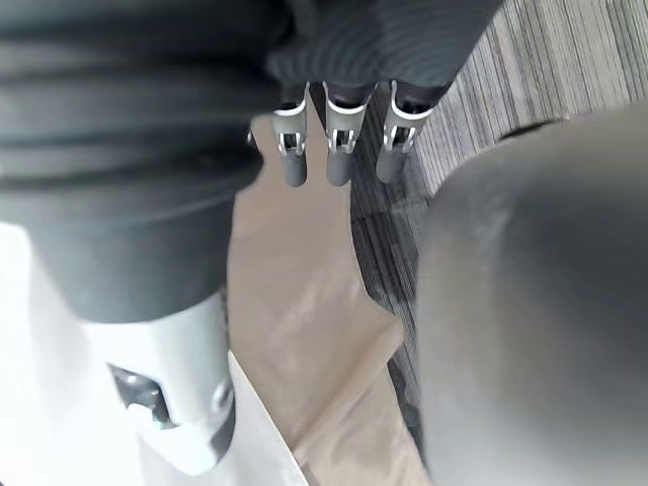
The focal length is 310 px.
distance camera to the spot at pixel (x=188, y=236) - 5.6 cm
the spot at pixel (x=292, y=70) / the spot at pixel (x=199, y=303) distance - 5.0 cm
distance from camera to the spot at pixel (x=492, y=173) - 6.0 cm
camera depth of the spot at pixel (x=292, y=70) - 6.1 cm
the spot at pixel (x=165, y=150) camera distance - 4.7 cm
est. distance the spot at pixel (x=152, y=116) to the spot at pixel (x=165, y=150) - 0.5 cm
